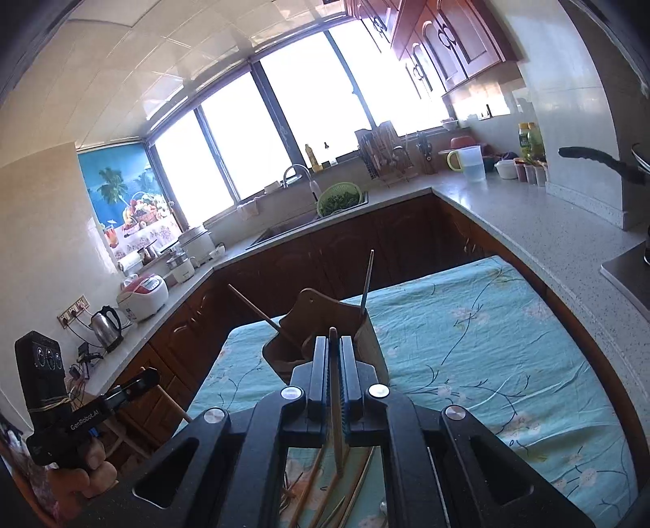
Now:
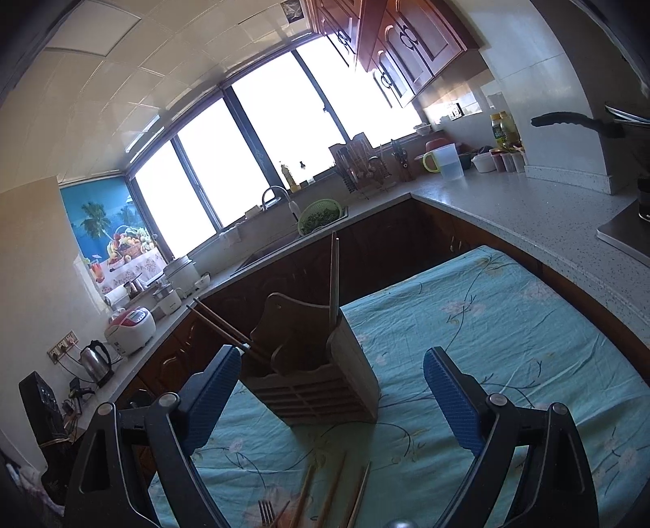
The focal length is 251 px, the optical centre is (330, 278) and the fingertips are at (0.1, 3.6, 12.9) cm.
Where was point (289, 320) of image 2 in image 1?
[319, 313]
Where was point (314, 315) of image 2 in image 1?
[343, 312]
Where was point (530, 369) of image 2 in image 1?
[519, 381]
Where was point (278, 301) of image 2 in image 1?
[310, 296]
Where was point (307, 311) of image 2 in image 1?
[337, 308]
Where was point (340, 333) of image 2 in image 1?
[365, 330]
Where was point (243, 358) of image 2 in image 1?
[273, 342]
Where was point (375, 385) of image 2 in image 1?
[386, 375]
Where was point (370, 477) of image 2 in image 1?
[374, 455]
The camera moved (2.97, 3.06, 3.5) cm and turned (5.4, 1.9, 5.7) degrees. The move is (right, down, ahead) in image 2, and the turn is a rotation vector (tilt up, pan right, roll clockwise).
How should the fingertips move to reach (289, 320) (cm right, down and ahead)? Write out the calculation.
Same point in image 1: (319, 313)
Lens distortion: small
With the camera's turn undone = (319, 313) rotated by (-5.4, -1.9, -5.7) degrees = (315, 339)
Parallax in x = 315 − 289 = 26 px
Pixels from centre = 315 − 330 = -15 px
Depth = (focal length × move right − pixels from centre × move ahead) ÷ parallax = (251 × 2.97 − (-15) × 3.5) ÷ 26 = (745.47 − (-52.5)) ÷ 26 = 797.97 ÷ 26 = 30.7 cm
Right of the camera = (x − centre x) × depth ÷ focal length = (289 − 330) × 30.7 ÷ 251 = -5.0 cm
Down from the camera = (y − centre y) × depth ÷ focal length = (320 − 278) × 30.7 ÷ 251 = 5.1 cm
From the fingertips = (right, down, depth) − fingertips = (-5.0, 5.1, 30.7) − (0.1, 3.6, 12.9) = (-5.1, 1.5, 17.8) cm
Between the fingers? no
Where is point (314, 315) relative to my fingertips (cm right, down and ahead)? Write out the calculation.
Same point in image 1: (343, 312)
Lens distortion: small
With the camera's turn undone = (343, 312) rotated by (-5.4, -1.9, -5.7) degrees = (339, 335)
Parallax in x = 339 − 314 = 25 px
Pixels from centre = 339 − 330 = 9 px
Depth = (focal length × move right − pixels from centre × move ahead) ÷ parallax = (251 × 2.97 − 9 × 3.5) ÷ 25 = (745.47 − 31.5) ÷ 25 = 713.97 ÷ 25 = 28.6 cm
Right of the camera = (x − centre x) × depth ÷ focal length = (314 − 330) × 28.6 ÷ 251 = -1.8 cm
Down from the camera = (y − centre y) × depth ÷ focal length = (315 − 278) × 28.6 ÷ 251 = 4.2 cm
From the fingertips = (right, down, depth) − fingertips = (-1.8, 4.2, 28.6) − (0.1, 3.6, 12.9) = (-1.9, 0.6, 15.7) cm
Between the fingers? no
